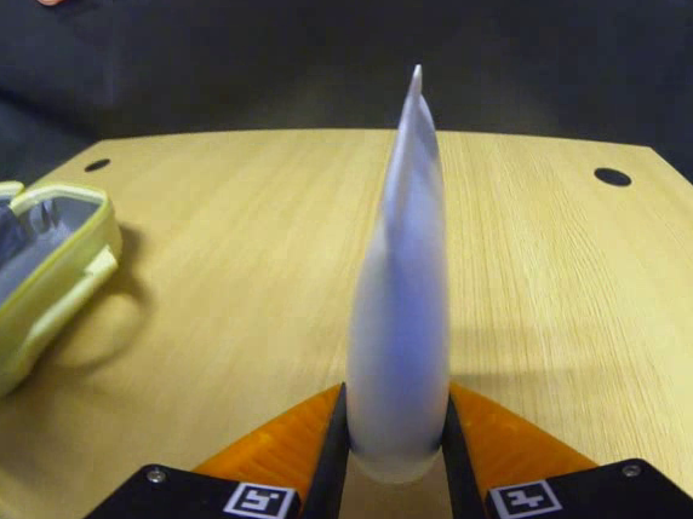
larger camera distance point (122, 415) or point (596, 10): point (596, 10)
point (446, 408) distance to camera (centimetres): 11.9
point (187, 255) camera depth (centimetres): 37.5
